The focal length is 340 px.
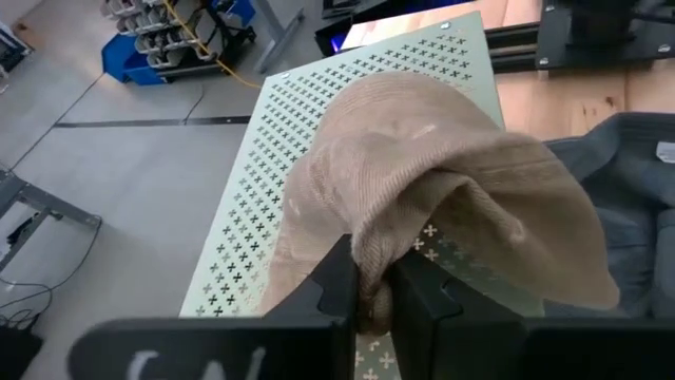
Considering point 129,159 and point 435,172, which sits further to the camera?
point 129,159

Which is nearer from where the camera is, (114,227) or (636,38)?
(636,38)

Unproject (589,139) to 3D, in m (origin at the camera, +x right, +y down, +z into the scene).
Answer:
(0.213, -0.046, 0.290)

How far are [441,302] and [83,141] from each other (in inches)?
156.68

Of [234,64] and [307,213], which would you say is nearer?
[307,213]

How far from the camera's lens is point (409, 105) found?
133 mm

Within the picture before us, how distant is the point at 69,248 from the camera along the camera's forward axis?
87.33 inches

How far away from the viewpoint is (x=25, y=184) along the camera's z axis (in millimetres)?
1990

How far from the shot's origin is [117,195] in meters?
2.40

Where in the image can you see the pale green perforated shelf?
[312, 124]

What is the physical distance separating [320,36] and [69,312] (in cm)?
203.9

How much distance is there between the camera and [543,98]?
40.4cm

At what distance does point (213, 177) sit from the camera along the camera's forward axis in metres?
2.08

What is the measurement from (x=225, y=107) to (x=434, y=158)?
2633 millimetres

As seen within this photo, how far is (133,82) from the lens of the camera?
11.568ft

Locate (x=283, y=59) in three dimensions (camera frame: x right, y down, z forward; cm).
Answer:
(-42.8, -99.8, 255.0)

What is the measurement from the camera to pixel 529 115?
39.9 cm

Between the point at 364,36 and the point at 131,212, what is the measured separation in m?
2.15
